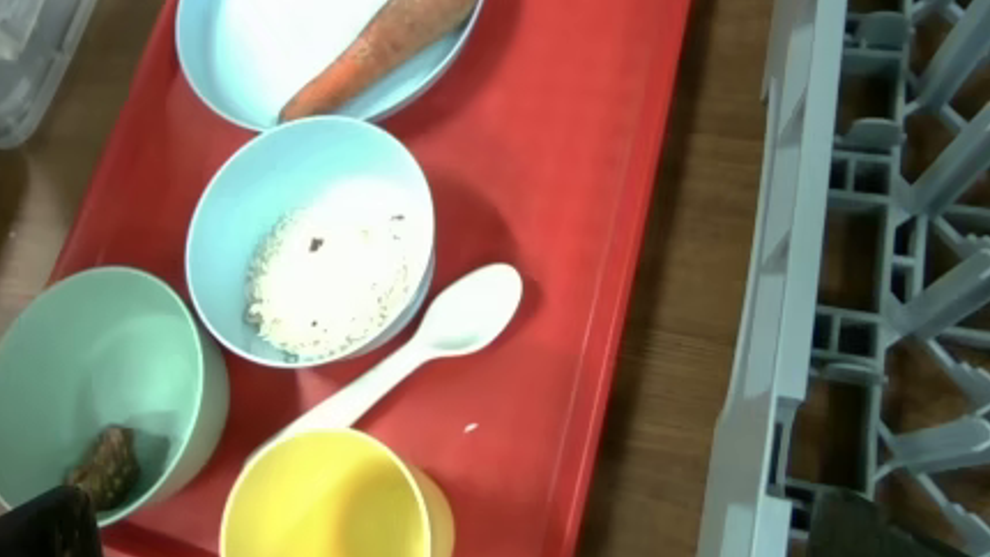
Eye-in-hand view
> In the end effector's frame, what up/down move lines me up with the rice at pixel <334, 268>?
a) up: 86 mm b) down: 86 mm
b)
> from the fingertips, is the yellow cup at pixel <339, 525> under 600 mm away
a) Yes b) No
a)
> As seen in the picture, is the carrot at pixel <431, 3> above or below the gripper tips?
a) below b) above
b)
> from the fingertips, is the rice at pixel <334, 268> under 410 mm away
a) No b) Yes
b)
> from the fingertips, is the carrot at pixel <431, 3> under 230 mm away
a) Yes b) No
b)
